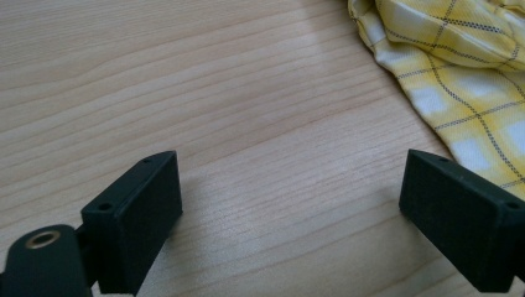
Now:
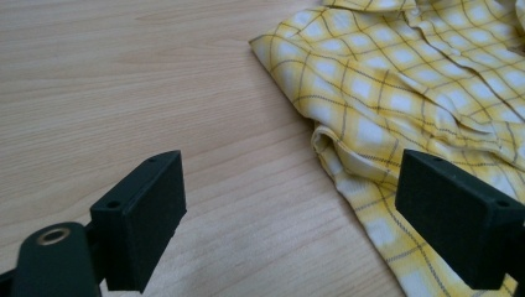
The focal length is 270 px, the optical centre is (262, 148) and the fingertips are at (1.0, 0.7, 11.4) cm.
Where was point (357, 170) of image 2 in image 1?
[403, 29]
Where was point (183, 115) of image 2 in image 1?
out of view
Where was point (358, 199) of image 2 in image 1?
[402, 66]
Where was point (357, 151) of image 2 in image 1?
[405, 5]
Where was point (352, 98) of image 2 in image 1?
out of view
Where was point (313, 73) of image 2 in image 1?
out of view
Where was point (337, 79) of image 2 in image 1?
out of view
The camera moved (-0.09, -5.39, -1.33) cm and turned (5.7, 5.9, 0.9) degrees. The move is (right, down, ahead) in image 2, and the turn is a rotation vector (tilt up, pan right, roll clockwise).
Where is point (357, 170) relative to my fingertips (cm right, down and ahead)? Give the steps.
Match in image 1: (403, 29)
Lens distortion: small
Corrected for the turn = (403, 29) rotated by (-5.7, -5.9, -0.9) degrees = (363, 63)
Disparity in y = 63 - 170 = -107 px
Pixels from centre = 63 - 148 = -85 px
Depth = (focal length * move down - pixels from centre * move ahead) / disparity = (270 * (-5.39) - (-85) * (-1.33)) / (-107) = (-1455.3 - 113.05) / (-107) = -1568.35 / (-107) = 14.7 cm
Right of the camera = (x - centre x) * depth / focal length = (357 - 262) * 14.7 / 270 = 5.2 cm
Down from the camera = (y - centre y) * depth / focal length = (170 - 148) * 14.7 / 270 = 1.2 cm
Offset = (right, down, depth) - fingertips = (5.2, 1.2, 14.7) - (1.0, 0.7, 11.4) = (4.2, 0.5, 3.3) cm
Would the fingertips close on that exact spot? no
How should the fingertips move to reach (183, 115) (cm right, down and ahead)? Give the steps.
Match in image 1: out of view, so can't triangulate
Estimated depth: about 18.0 cm
Right of the camera = (x - centre x) * depth / focal length = (183 - 262) * 18.0 / 270 = -5.3 cm
Down from the camera = (y - centre y) * depth / focal length = (115 - 148) * 18.0 / 270 = -2.2 cm
Offset = (right, down, depth) - fingertips = (-5.3, -2.2, 18.0) - (1.0, 0.7, 11.4) = (-6.3, -2.9, 6.6) cm
Would the fingertips close on that exact spot? no
